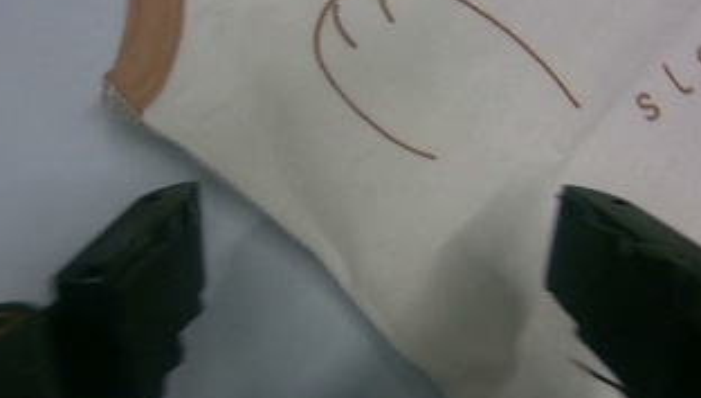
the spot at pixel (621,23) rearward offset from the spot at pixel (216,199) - 2.7 cm
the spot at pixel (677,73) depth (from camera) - 13.7 cm
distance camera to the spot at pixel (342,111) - 12.4 cm
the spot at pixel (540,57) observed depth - 13.5 cm
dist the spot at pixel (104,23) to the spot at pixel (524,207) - 11.9 cm
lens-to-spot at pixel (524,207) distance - 11.9 cm
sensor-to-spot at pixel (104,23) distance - 12.8 cm
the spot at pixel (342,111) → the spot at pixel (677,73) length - 9.4 cm
